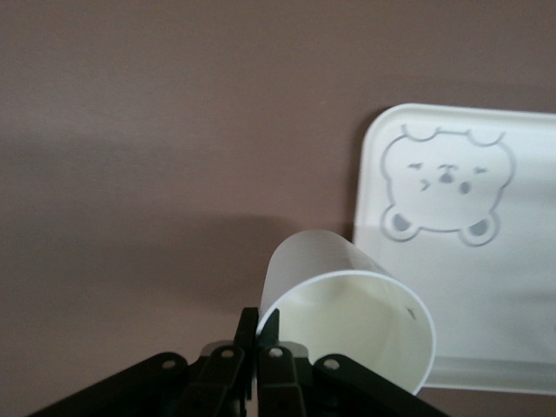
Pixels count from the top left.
- The surface at (134, 327) is how far from the surface at (266, 32) in inches? Reply in plain English.
- ~9.9 inches
- What is the distance between the camera and the surface at (53, 201) in inches? Reply in plain English.
- 10.2 inches.
- Measure how far the surface at (361, 335) and the surface at (503, 272) are from each other. (in inches) Reply in plain English.
- roughly 6.3 inches
- How far off is the surface at (525, 212) from whoever took this picture in inches? Reply in plain English.
- Its depth is about 10.3 inches.
- Is the surface at (503, 272) in excess of 23 inches from the lens?
- no
- Estimate the camera's range to the surface at (266, 32). (in inches) Reply in plain English.
- Roughly 9.6 inches from the viewpoint.
- How far into the scene is the surface at (263, 70), counting from the camera in inches? Reply in plain English.
- I'd say 9.7 inches.
- Which has more distance from the camera: the surface at (361, 335) or the surface at (134, 327)? Reply in plain English.
- It would be the surface at (134, 327).
